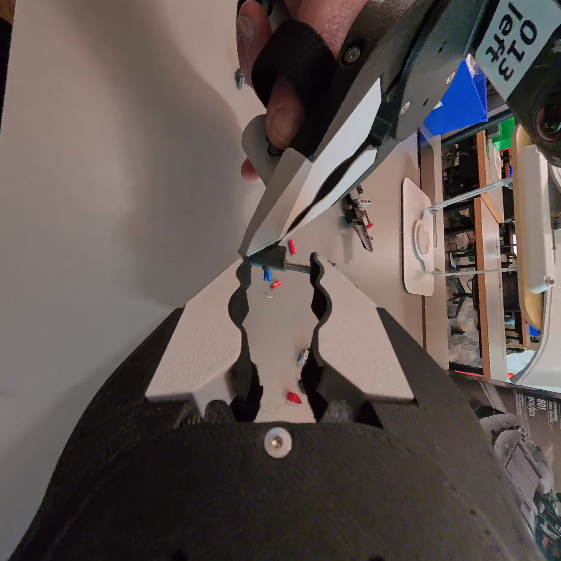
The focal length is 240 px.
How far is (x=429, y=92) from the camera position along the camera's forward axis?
126mm

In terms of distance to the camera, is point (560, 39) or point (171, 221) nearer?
point (560, 39)

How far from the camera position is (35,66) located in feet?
0.418

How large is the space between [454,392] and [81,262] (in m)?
0.182

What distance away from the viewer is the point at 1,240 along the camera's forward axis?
11.7 centimetres

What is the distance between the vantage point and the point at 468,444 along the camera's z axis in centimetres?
5.3

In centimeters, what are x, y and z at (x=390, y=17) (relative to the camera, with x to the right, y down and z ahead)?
(3.8, -9.1, 8.1)

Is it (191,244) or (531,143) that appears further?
(531,143)

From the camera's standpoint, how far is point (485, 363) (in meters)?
1.359

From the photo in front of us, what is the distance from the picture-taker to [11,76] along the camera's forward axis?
121 mm

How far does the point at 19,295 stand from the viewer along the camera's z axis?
0.120 meters

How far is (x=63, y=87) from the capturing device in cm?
13.5

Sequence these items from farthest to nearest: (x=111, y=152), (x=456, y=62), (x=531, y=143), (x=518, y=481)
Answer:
(x=518, y=481)
(x=531, y=143)
(x=111, y=152)
(x=456, y=62)

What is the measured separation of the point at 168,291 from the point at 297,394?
0.548ft

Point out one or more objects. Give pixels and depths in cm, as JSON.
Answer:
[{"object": "small grey connector", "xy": [271, 258], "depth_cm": 13.7}]

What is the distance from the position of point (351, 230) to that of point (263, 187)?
6.10 inches

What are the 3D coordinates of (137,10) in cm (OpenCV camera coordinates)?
(-9.8, -18.6, 16.2)

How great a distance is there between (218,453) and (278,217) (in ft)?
0.334
